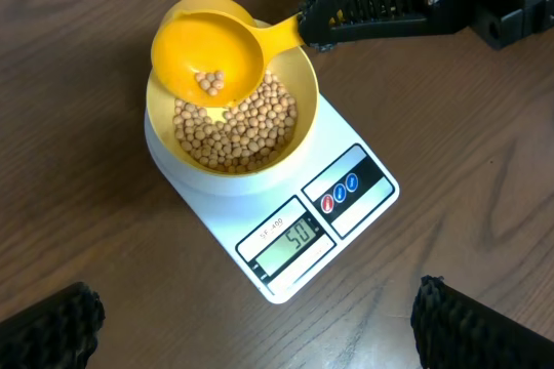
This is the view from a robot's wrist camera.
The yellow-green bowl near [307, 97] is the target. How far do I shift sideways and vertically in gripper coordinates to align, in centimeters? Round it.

Right: 4 cm and up: 2 cm

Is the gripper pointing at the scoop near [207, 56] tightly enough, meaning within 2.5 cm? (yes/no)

No

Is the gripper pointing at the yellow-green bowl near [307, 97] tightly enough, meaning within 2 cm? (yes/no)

No

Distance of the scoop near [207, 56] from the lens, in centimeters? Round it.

20 cm

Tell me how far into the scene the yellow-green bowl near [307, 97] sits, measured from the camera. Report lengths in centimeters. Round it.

25 cm

